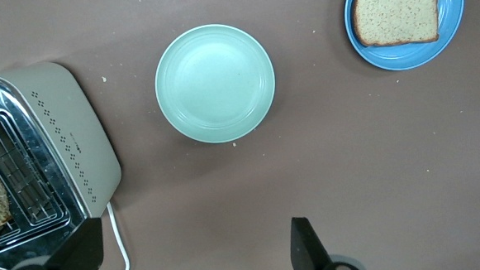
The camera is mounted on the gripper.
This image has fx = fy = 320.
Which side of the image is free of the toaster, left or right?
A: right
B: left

A

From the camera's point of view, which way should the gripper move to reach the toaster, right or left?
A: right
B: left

B

